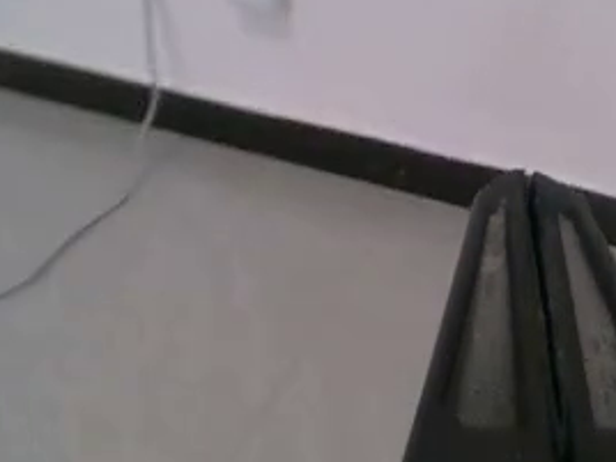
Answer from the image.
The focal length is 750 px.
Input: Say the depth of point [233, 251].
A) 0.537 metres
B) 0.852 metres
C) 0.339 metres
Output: B
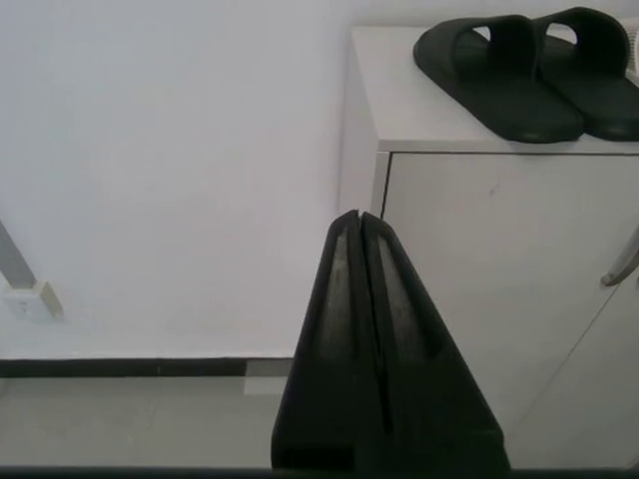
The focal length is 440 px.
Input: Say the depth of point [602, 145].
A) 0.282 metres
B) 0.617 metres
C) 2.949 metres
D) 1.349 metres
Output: A
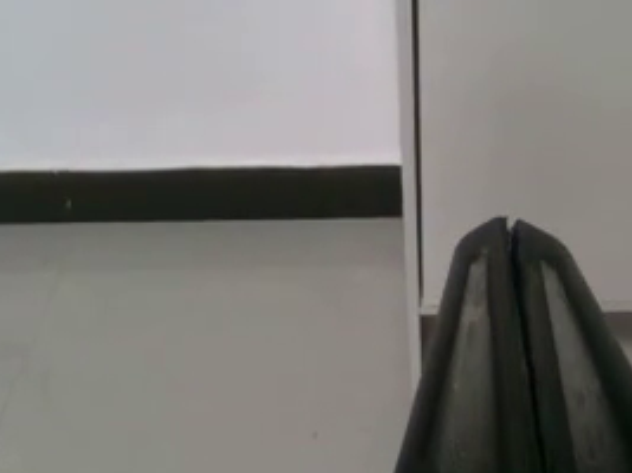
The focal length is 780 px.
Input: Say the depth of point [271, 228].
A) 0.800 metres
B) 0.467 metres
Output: A
